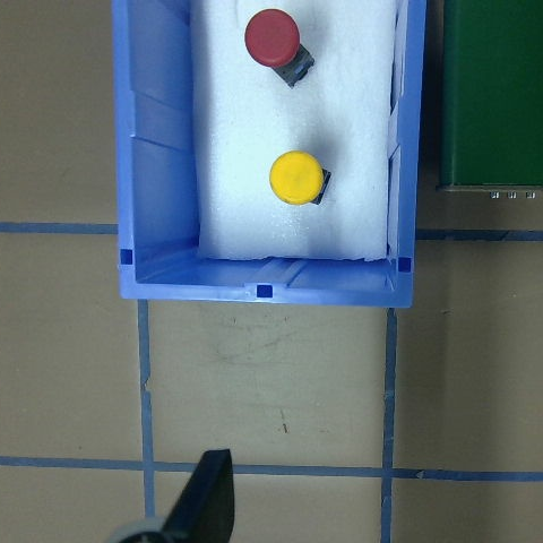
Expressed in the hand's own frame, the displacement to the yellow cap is five centimetres to the left, ten centimetres up and twenty-three centimetres forward.
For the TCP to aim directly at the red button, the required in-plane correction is seven centimetres to the left and twenty centimetres up.
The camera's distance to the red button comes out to thirty-six centimetres.
